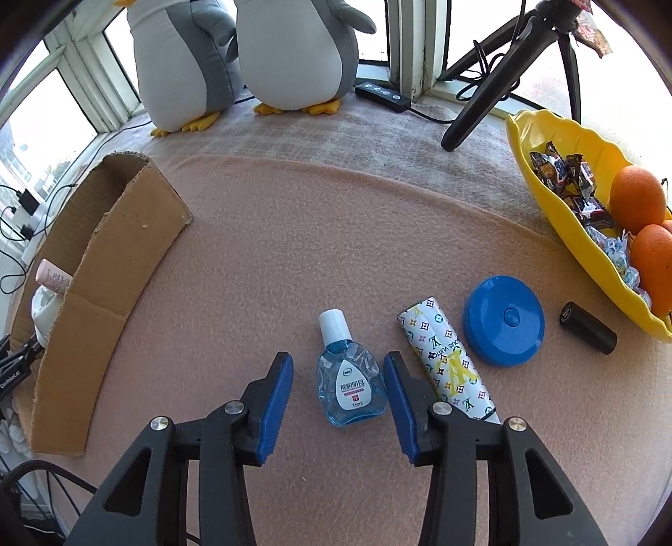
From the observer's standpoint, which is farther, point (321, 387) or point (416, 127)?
point (416, 127)

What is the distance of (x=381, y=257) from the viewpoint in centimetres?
14.8

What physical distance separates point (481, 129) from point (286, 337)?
0.266 metres

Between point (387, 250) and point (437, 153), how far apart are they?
111 mm

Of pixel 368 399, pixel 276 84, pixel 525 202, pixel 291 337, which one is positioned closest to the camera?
pixel 368 399

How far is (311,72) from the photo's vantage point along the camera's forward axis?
179 mm

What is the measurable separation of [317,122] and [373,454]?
0.896ft

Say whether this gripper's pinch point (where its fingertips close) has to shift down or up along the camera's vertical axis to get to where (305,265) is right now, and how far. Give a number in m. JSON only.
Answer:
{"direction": "up", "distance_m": 0.052}

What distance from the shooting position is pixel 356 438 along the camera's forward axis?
112mm

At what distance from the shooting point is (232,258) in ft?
0.527

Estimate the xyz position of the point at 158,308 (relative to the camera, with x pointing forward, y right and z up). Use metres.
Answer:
(0.154, -0.127, -0.012)

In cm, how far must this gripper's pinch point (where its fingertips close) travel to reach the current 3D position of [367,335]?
2.1

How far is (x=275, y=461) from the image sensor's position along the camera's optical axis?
0.110 meters

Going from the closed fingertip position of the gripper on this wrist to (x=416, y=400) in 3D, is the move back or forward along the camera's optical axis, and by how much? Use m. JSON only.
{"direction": "back", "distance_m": 0.050}

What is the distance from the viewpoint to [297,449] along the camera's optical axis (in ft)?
0.369

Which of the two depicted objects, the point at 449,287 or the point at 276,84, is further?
the point at 276,84

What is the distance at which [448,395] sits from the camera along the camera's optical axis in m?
0.106

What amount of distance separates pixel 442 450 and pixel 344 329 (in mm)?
74

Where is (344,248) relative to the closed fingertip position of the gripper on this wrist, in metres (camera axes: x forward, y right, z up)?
(0.025, 0.003, 0.063)

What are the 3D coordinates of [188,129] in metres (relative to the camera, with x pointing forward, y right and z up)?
(0.262, -0.204, 0.223)

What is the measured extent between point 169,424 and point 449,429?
0.087 m

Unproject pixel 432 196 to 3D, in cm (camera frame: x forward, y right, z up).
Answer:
(16.1, 6.6, 6.5)

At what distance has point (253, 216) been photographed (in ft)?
0.568

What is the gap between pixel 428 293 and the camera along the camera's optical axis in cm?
13.7

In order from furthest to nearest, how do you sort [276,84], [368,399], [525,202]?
[276,84], [525,202], [368,399]

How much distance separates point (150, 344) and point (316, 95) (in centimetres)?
26.3

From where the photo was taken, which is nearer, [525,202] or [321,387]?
[321,387]
